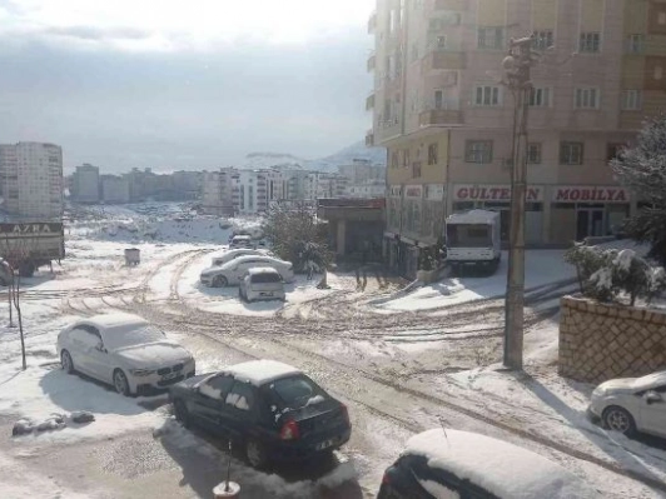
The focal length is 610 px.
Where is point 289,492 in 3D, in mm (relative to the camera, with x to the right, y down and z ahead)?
(-659, 3709, 9254)

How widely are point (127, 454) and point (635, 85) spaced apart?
3749 centimetres

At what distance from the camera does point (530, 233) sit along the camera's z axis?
126 ft

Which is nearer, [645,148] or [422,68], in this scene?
[645,148]

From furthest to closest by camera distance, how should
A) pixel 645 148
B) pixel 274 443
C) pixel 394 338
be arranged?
pixel 645 148 > pixel 394 338 > pixel 274 443

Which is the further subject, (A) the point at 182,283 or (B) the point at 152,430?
(A) the point at 182,283

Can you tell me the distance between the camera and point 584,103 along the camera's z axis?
1449 inches

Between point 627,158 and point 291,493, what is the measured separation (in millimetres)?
23008

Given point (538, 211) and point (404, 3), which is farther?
point (404, 3)

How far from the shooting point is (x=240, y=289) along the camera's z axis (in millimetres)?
28418

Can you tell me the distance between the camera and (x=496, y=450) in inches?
283

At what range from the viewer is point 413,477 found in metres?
7.52

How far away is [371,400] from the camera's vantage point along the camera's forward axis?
1365 centimetres

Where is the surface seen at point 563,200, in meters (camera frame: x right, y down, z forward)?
(14.60, -3.09, 38.19)

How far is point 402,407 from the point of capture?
13.2 meters

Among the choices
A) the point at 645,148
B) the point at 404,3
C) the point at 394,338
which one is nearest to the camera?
the point at 394,338

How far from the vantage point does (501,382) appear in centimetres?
1468

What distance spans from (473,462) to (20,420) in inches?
365

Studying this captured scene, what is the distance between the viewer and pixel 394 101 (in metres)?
47.8

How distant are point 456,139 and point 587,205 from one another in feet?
31.3

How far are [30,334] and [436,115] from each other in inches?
983

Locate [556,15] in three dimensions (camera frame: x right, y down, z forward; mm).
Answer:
(13330, -13962, 36042)

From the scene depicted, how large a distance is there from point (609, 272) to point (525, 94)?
4778 millimetres
